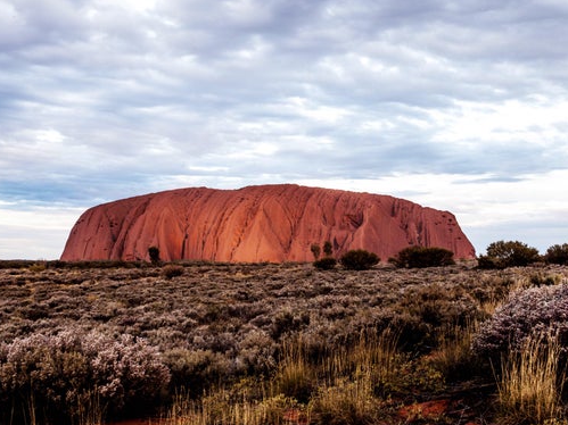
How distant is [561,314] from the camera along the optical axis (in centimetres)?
633

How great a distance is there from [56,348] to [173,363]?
1643 millimetres

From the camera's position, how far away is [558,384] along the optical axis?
18.4 feet

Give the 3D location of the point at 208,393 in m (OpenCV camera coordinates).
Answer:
(-1.02, 2.49, 7.15)

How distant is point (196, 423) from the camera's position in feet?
17.3

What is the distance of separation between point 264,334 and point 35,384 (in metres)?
4.42

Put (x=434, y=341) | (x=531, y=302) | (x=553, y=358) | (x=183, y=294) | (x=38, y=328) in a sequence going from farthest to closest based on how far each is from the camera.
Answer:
1. (x=183, y=294)
2. (x=38, y=328)
3. (x=434, y=341)
4. (x=531, y=302)
5. (x=553, y=358)

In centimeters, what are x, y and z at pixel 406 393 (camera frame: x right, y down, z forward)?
(154, 227, 641)

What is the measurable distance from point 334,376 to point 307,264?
50.0 m

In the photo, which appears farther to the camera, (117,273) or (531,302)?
(117,273)

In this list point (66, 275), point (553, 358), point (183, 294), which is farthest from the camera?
point (66, 275)

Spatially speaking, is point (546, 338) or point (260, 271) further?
point (260, 271)

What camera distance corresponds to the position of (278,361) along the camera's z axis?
8.25 meters

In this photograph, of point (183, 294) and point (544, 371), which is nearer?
point (544, 371)

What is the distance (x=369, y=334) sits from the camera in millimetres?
8580

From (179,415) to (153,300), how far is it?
12413 millimetres

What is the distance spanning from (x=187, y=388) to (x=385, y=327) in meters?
3.95

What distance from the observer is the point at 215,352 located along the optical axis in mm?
9103

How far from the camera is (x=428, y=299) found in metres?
11.8

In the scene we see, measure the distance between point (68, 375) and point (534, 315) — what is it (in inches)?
232

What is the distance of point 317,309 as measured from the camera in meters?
12.4

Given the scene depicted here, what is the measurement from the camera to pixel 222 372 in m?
7.71

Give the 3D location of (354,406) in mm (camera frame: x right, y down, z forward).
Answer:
(754, 2061, 5464)
